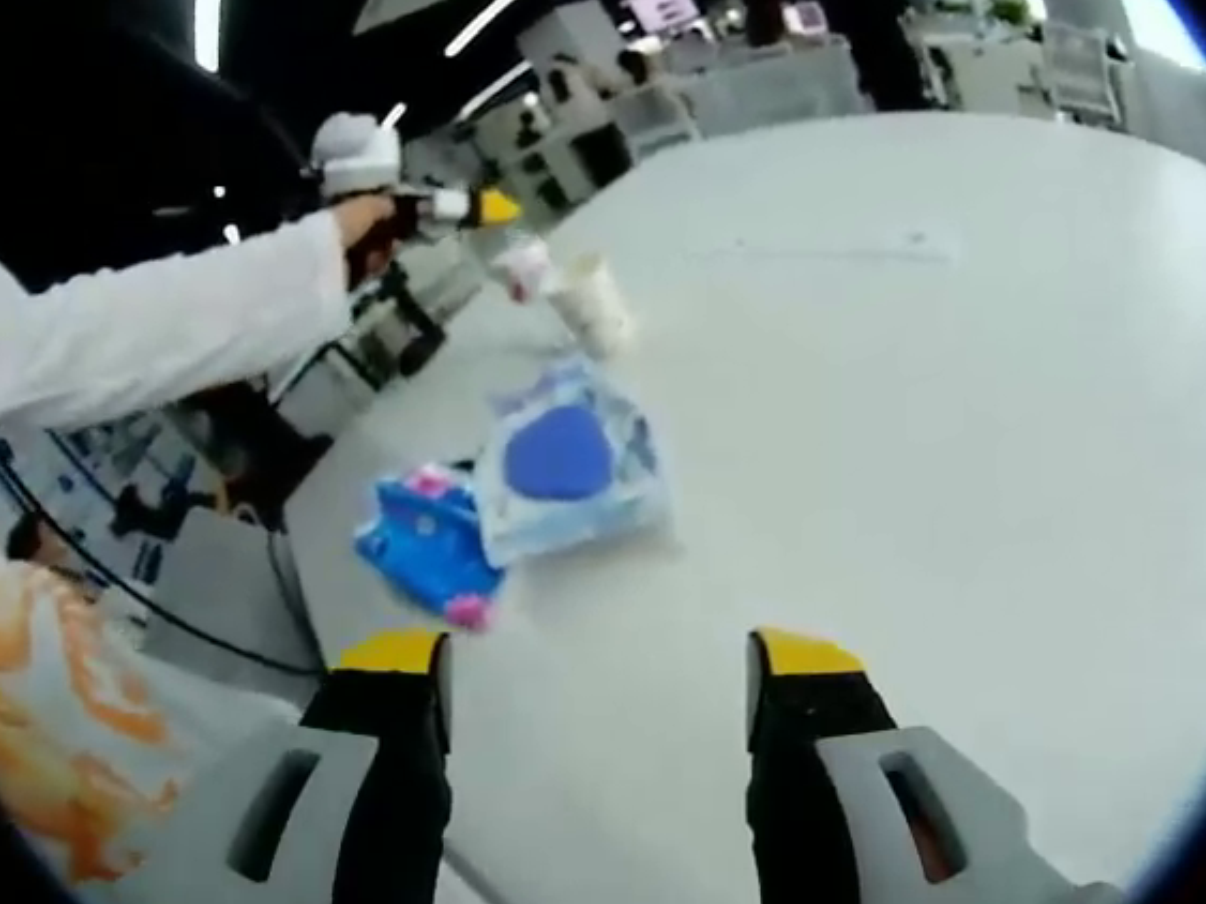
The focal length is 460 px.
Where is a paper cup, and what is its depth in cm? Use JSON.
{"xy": [585, 294], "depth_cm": 37.9}
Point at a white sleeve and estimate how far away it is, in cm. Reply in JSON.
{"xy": [285, 303], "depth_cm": 26.4}
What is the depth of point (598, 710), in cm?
20.1
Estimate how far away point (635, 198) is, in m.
0.770
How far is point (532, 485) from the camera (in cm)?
30.2
